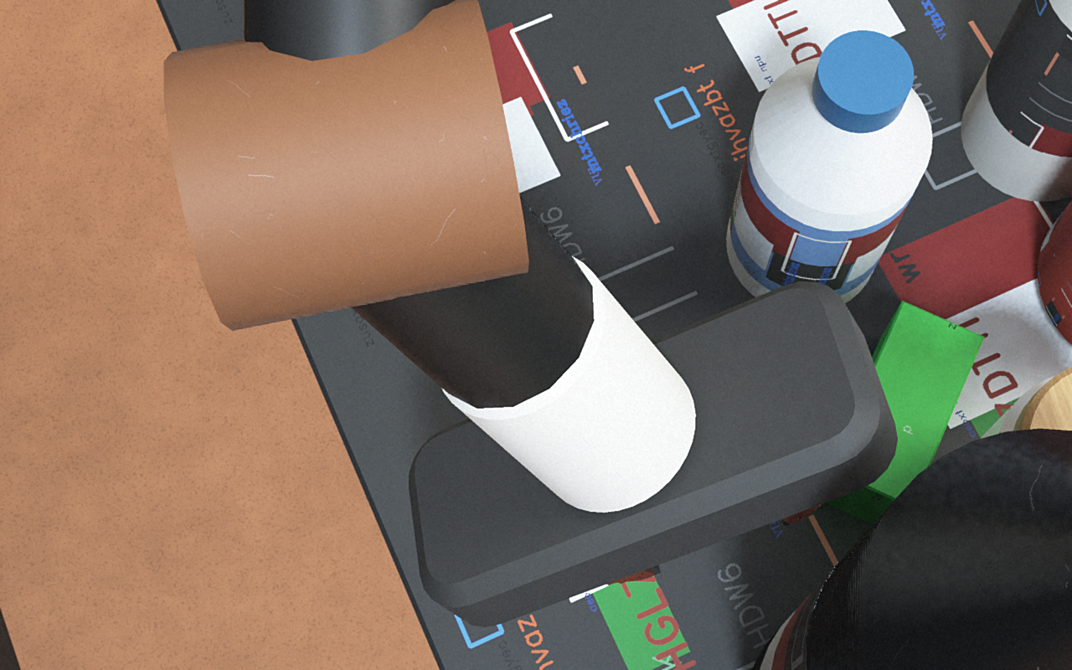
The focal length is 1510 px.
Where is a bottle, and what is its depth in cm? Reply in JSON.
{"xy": [829, 167], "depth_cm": 49.6}
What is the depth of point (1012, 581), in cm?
28.8
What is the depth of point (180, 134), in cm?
27.7
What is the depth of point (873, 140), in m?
0.49
